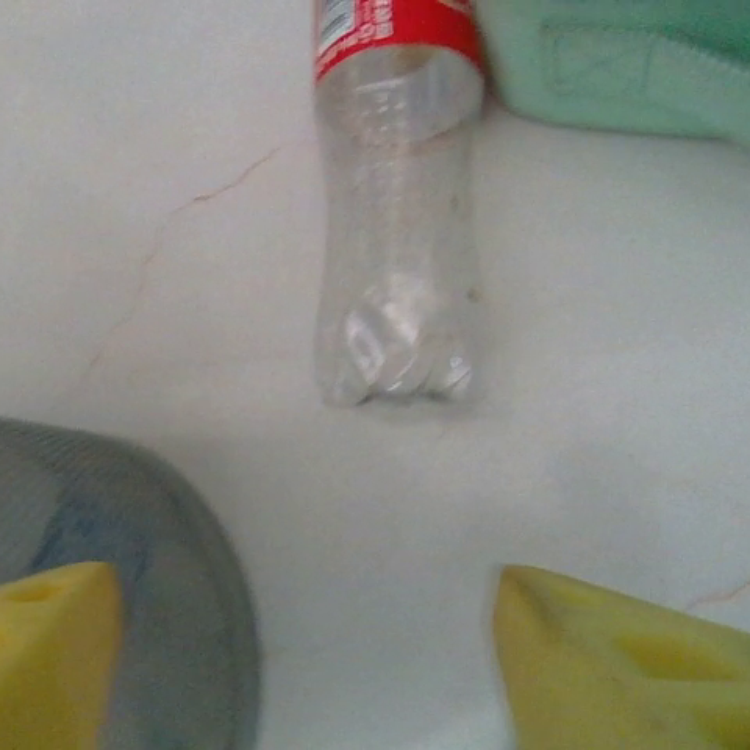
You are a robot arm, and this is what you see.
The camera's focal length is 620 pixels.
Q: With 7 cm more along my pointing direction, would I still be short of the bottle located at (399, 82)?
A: Yes.
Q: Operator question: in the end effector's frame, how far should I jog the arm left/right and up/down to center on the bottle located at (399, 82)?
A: 3.1 cm to the right; 6.8 cm up.
